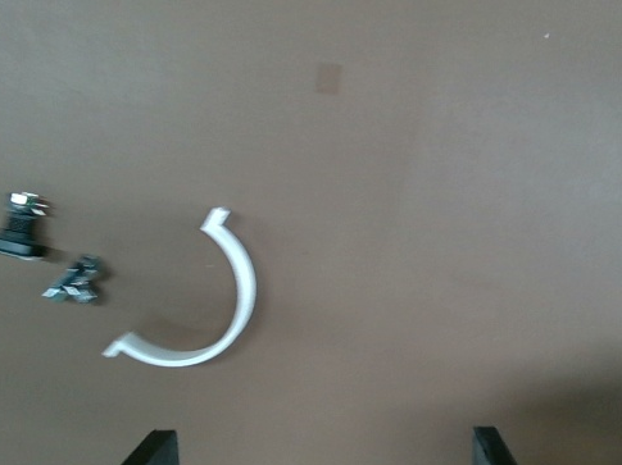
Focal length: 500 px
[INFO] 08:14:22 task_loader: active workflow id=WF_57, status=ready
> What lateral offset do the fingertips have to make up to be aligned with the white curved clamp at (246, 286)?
left by 10.4 centimetres
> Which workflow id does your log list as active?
WF_57
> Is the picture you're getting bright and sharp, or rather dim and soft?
Rather dim and soft
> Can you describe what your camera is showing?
A white curved piece lies on a plain brownish surface near two small dark objects at the left, with two dark gripper tips at the bottom edge.
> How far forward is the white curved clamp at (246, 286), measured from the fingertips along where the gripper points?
~33.9 centimetres
